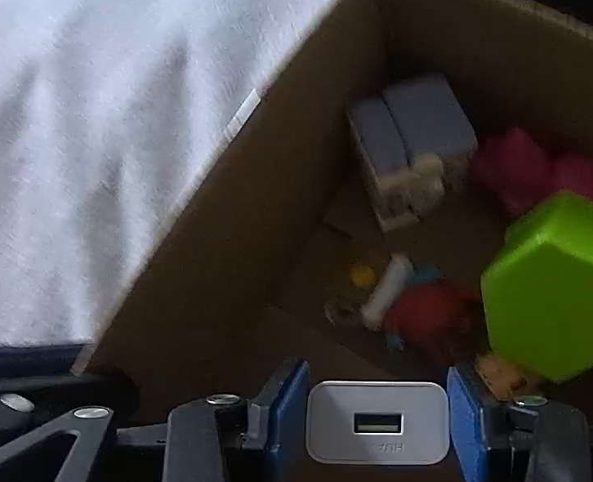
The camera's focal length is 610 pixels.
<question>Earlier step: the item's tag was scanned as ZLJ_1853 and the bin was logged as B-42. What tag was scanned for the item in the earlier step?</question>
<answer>ZLJ_1853</answer>
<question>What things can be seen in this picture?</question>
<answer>Gripper, USB charger, cardboard box, small toys, green object, white cloth</answer>
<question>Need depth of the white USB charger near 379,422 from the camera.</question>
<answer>roughly 12.4 cm</answer>
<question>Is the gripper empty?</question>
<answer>No, it is holding something between its fingers.</answer>
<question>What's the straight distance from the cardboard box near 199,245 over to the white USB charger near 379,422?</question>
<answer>roughly 10.2 cm</answer>
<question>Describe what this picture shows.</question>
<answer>A gripper with blue finger pads holds a white USB charger over a cardboard box containing small toys and a bright green object, with white cloth beside the box.</answer>
